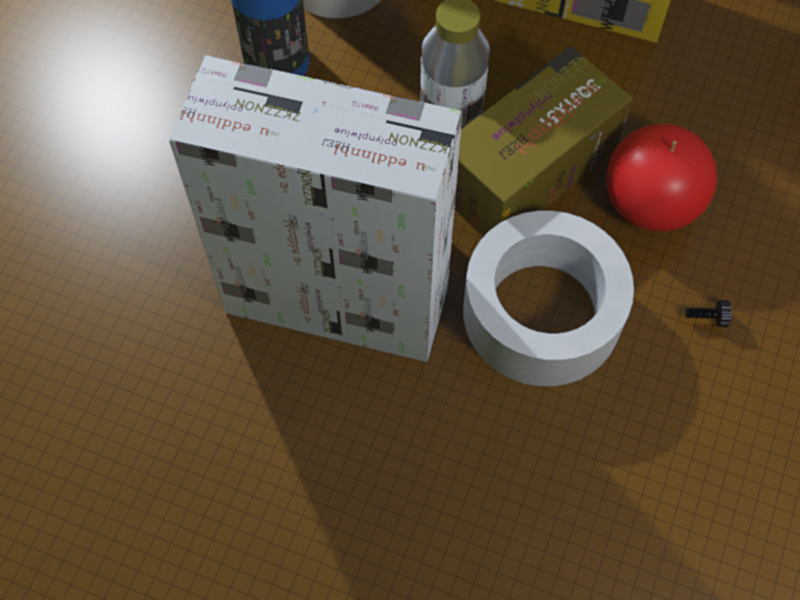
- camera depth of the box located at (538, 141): 79.2cm
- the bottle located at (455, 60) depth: 78.5cm
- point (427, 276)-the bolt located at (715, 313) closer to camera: Point (427, 276)
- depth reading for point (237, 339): 79.9cm
